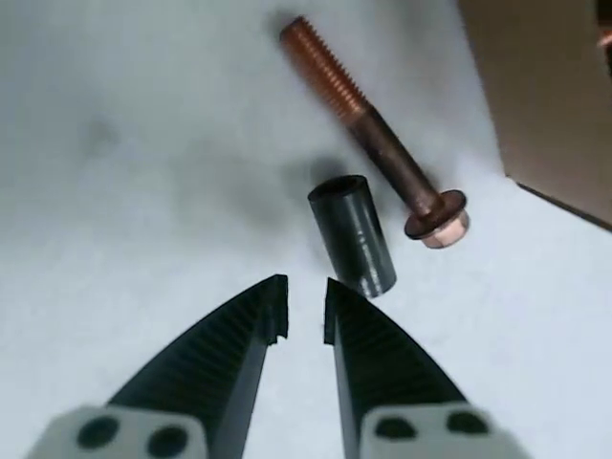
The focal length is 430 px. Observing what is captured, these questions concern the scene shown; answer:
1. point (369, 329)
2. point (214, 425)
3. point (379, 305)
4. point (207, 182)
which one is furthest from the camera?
point (379, 305)

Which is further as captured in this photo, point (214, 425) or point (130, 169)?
point (130, 169)

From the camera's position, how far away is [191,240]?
0.442ft

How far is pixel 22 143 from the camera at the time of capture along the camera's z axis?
12.0 centimetres

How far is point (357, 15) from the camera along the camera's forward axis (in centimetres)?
12.0

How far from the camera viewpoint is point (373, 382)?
89mm

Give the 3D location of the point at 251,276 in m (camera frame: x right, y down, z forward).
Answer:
(-0.021, 0.016, 0.141)

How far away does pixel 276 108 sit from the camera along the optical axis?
0.125 meters

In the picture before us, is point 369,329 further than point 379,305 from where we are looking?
No

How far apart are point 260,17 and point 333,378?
0.400 feet

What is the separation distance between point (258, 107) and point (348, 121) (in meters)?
0.026

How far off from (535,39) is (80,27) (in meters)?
0.112

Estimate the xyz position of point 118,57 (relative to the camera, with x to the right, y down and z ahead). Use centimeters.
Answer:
(-5.3, -4.6, 11.6)

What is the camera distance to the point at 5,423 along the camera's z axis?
0.149m

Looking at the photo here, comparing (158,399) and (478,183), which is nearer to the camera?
(158,399)

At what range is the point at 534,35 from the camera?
0.096 meters

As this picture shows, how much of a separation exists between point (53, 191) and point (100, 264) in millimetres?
25

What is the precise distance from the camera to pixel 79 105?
4.66 inches

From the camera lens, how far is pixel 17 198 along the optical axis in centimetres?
12.4

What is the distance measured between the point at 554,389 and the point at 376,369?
0.401 feet

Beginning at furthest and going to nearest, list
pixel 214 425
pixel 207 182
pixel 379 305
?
pixel 379 305
pixel 207 182
pixel 214 425

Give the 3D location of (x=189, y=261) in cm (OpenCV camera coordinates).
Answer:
(-4.0, 1.0, 13.7)

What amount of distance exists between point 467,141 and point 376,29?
0.044 metres
